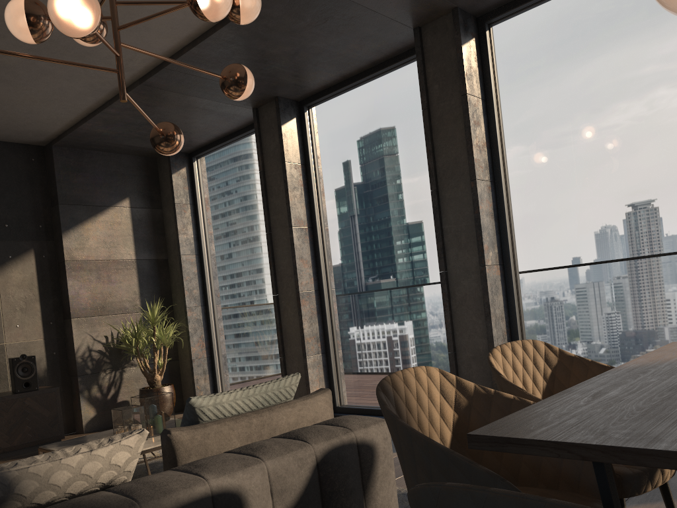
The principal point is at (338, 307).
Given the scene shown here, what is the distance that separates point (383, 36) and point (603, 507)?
4020 millimetres

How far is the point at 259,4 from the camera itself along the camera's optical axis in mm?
2707

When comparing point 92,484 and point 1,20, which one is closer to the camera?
point 92,484

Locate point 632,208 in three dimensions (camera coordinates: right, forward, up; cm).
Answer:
(184, 365, 62)

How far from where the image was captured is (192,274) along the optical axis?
6.77 metres

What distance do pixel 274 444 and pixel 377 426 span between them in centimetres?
46

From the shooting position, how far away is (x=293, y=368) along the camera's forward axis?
5.54 metres

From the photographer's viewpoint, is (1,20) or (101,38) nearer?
(101,38)

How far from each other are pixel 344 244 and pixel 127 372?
294 centimetres

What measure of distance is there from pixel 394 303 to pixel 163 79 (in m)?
2.63

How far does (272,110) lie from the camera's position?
5466mm

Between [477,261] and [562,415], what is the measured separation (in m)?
3.04

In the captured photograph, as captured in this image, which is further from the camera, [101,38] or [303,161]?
[303,161]

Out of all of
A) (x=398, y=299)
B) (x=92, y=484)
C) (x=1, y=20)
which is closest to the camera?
(x=92, y=484)

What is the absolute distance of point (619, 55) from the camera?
364 cm

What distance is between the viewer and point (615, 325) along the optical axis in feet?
12.4

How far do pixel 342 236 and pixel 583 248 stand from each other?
7.17 feet

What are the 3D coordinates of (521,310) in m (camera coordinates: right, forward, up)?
(1.32, 4.21, -0.02)

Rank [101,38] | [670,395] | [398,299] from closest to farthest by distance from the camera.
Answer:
[670,395], [101,38], [398,299]

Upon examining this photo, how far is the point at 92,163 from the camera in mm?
6354

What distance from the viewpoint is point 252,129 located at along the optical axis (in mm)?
6035

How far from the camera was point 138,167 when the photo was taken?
22.1ft

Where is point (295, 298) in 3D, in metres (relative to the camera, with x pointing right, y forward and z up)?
(-0.40, 5.45, 0.08)
